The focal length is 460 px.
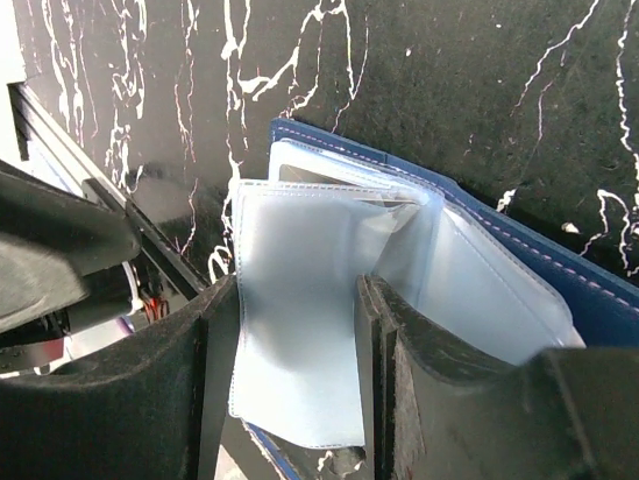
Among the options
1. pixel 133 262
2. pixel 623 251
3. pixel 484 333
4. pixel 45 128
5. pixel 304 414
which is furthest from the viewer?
pixel 45 128

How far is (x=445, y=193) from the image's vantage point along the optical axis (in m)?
0.137

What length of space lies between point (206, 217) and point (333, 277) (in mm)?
138

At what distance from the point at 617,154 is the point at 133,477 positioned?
0.378 feet

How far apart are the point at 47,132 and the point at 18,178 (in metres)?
0.359

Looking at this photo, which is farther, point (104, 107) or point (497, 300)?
point (104, 107)

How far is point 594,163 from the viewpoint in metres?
0.107

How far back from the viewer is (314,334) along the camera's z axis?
0.145 metres

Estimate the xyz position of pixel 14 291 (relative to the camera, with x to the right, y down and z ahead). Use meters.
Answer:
(-0.088, 0.015, 0.131)

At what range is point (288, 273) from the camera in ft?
0.455

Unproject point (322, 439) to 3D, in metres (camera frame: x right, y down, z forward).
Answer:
(0.001, 0.069, 0.158)

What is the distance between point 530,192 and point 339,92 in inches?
2.93

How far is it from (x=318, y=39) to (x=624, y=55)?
9.7 cm

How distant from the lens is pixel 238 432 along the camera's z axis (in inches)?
12.03

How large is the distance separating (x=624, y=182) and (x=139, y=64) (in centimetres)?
25.9

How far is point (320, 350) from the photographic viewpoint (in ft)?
0.481

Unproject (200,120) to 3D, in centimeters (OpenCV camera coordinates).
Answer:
(-6.1, -6.1, 23.4)

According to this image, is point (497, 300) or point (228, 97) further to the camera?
point (228, 97)

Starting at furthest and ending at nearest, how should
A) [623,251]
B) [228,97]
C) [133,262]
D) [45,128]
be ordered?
[45,128], [133,262], [228,97], [623,251]

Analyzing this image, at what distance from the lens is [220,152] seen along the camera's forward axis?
0.228m

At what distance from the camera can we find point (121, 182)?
343 mm

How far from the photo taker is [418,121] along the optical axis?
14.0 cm

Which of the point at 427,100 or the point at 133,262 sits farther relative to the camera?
the point at 133,262
